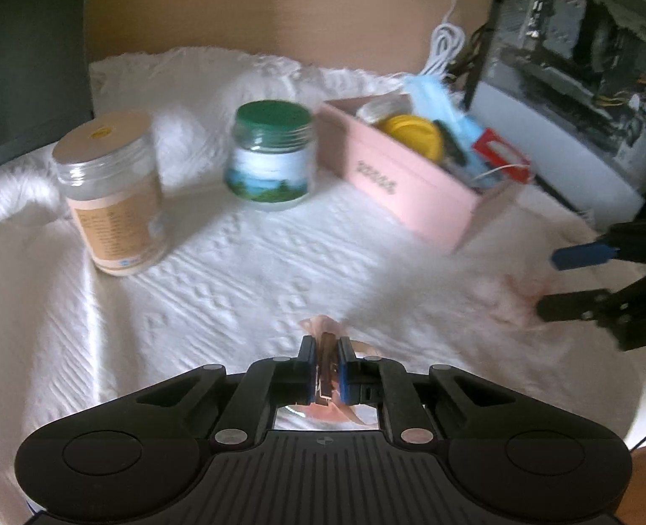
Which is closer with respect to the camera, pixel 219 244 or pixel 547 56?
pixel 219 244

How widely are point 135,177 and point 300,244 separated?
0.136 metres

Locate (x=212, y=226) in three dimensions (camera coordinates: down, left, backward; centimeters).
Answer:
(-3.0, 9.1, -25.2)

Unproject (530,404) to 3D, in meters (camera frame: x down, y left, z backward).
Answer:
(0.036, -0.053, -0.063)

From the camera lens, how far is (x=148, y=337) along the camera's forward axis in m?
0.175

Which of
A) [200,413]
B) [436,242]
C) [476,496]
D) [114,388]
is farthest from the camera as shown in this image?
[436,242]

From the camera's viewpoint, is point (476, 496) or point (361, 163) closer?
point (476, 496)

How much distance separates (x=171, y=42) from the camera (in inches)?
10.78

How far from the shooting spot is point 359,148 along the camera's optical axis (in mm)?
294

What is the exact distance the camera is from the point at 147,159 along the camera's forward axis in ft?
0.558

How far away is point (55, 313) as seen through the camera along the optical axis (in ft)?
0.550

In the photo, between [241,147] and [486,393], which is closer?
[486,393]

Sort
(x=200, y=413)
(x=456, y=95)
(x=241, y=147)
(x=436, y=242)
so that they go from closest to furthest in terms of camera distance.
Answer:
(x=200, y=413) < (x=241, y=147) < (x=436, y=242) < (x=456, y=95)

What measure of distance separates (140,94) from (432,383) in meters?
0.359

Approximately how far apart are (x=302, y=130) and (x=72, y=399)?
24.8 cm

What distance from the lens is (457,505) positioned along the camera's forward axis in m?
0.038

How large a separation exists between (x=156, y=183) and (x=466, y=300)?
9.67 inches

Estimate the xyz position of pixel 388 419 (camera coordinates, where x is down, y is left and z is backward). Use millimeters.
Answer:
(36, -15, -66)

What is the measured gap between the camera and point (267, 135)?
0.226 meters

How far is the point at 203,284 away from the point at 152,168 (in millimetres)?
87

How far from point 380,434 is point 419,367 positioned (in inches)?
5.53

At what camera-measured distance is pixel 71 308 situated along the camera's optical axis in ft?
0.570

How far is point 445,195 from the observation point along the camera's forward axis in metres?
0.248
